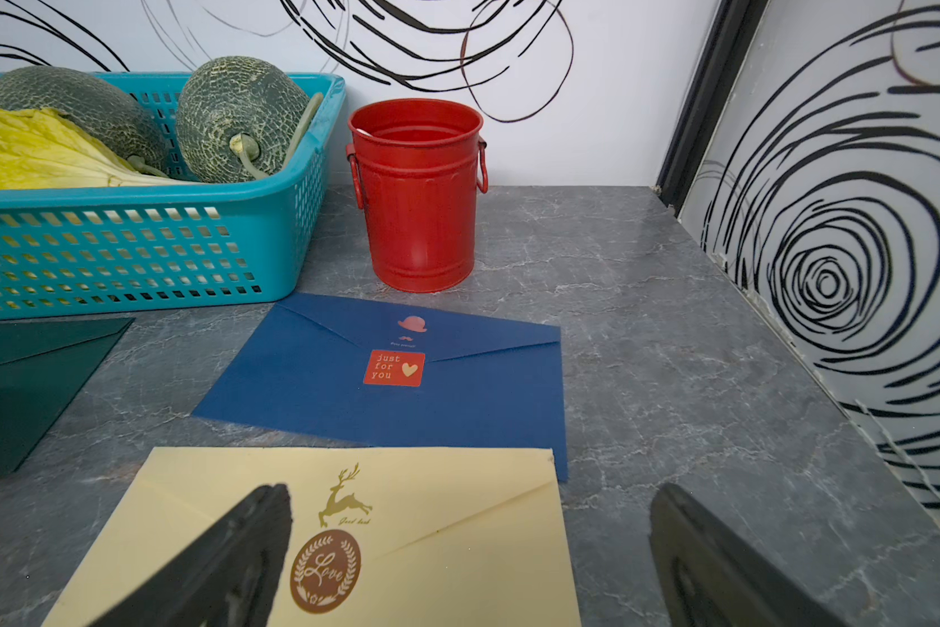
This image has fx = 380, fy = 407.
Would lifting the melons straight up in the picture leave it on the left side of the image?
yes
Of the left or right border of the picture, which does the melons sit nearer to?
left
